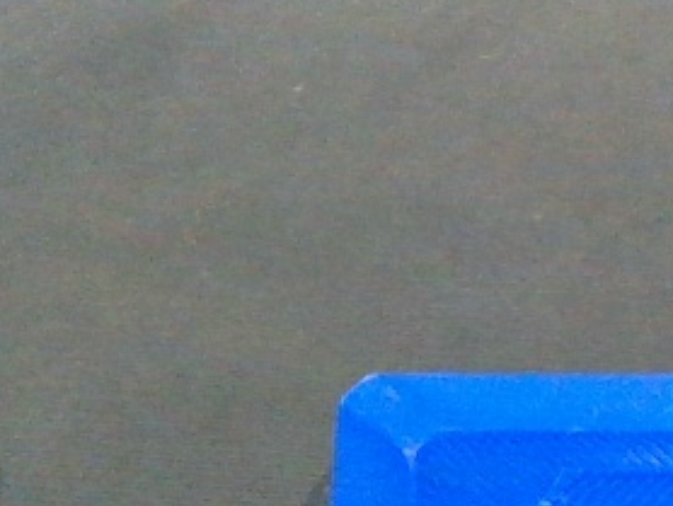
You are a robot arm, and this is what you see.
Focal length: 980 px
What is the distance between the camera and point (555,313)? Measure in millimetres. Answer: I'd say 375 millimetres.
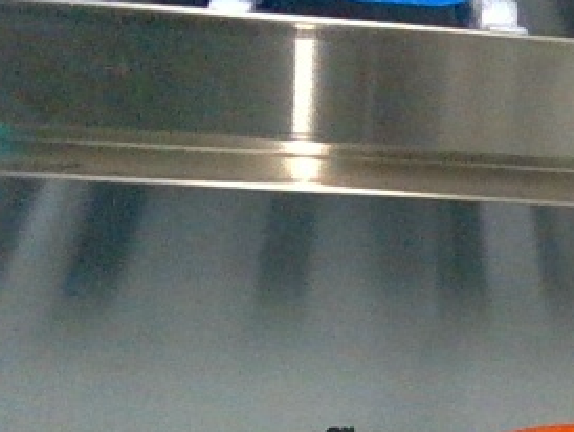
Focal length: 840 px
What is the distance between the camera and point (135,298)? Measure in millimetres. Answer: I'd say 750 millimetres.
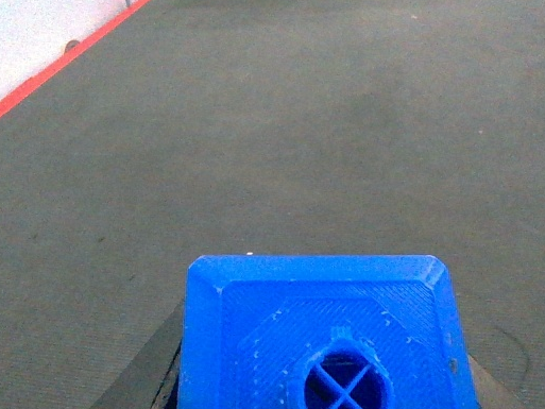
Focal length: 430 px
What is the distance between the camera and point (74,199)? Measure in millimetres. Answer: I'd say 457 millimetres.
